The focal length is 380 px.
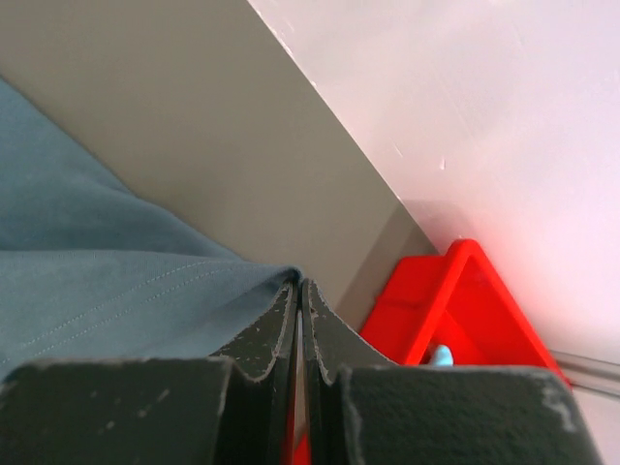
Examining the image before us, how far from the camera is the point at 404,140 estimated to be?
1.025ft

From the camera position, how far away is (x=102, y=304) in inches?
8.22

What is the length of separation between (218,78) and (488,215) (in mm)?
247

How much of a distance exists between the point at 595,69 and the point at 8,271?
322 mm

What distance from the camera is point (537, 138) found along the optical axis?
24.8 centimetres

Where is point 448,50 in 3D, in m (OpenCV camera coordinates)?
(0.086, -0.115, 0.233)

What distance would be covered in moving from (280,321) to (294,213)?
20.5 cm

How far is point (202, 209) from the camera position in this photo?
0.256 m

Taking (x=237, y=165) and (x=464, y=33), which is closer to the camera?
(x=464, y=33)

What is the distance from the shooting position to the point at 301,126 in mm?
307

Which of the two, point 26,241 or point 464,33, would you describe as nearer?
point 26,241

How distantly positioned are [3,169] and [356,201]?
0.819ft

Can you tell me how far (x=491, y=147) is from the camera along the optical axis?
0.273 meters

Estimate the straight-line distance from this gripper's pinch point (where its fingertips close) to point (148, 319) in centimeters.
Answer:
12.0

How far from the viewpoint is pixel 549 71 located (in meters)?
0.212

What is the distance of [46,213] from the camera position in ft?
0.662

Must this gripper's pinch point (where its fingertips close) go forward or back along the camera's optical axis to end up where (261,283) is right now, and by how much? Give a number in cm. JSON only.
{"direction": "forward", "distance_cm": 8.8}

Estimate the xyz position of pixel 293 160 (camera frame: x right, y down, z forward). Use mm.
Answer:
(-13, -60, 301)

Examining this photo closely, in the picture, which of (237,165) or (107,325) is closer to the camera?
(107,325)

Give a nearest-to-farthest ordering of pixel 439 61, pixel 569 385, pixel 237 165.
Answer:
pixel 439 61 < pixel 237 165 < pixel 569 385

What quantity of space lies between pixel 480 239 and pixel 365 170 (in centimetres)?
12.9

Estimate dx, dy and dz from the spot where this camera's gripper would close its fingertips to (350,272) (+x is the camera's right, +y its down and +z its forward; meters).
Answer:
(0.039, 0.012, 0.187)

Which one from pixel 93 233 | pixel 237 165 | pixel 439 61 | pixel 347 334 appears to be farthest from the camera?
pixel 237 165

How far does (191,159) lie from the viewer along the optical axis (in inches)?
9.91

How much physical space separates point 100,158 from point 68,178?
0.070 ft

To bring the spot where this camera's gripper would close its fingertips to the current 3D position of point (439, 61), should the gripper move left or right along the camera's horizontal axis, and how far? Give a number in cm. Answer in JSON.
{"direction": "right", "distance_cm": 8.7}

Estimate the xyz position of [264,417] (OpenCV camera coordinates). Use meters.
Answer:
(-0.006, 0.024, 0.050)
